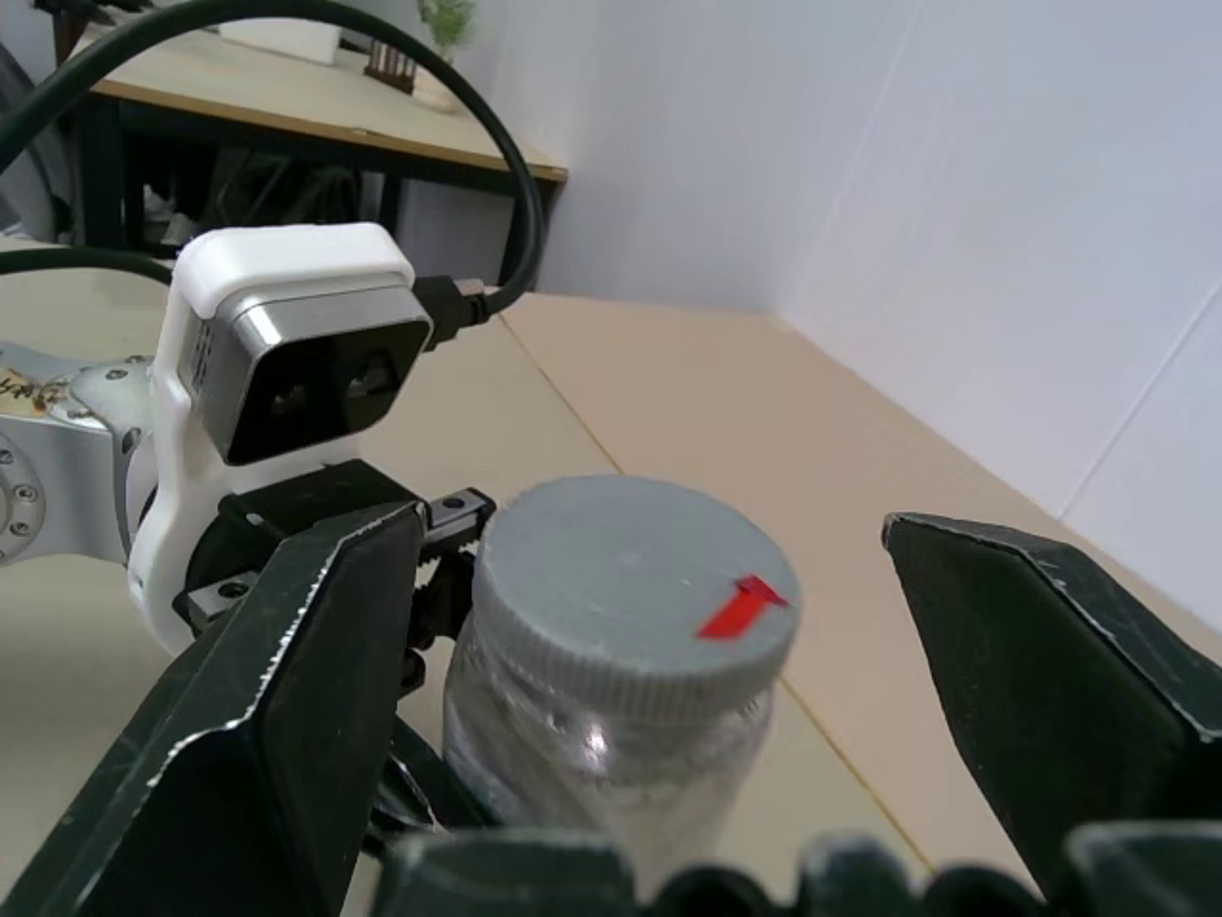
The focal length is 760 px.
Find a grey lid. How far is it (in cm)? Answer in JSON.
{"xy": [604, 572], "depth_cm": 9.3}
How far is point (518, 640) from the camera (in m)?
0.09
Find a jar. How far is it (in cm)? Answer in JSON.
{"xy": [625, 639], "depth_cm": 8.6}
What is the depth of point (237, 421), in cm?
14.2
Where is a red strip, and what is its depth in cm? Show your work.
Location: (757, 597)
Opposite edges: (699, 634), (770, 589)
Span in the image = sqrt((770 - 699)**2 + (634 - 589)**2) = 84 px
True span ~ 1.0 cm
Distance = focal length * true span / span in the image = 760 * 1.0 / 84 = 9.0 cm
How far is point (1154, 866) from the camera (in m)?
0.05
